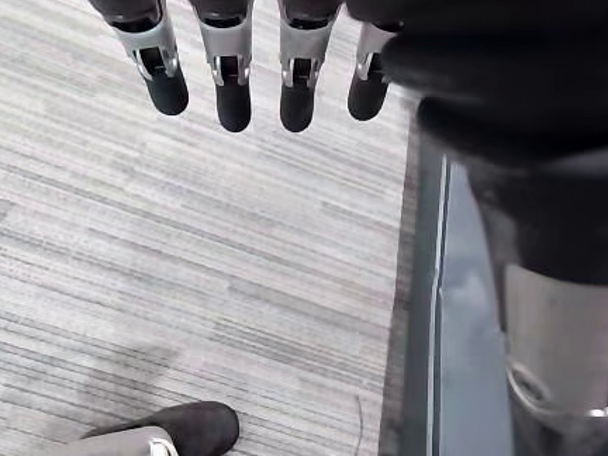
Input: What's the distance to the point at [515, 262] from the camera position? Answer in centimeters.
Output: 7.7
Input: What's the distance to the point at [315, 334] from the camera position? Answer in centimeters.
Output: 64.6
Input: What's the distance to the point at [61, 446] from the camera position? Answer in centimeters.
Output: 44.6
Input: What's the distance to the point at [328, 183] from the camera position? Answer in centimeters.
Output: 77.9
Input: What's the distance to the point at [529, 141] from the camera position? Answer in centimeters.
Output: 6.3
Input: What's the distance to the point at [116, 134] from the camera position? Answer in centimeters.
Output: 67.9
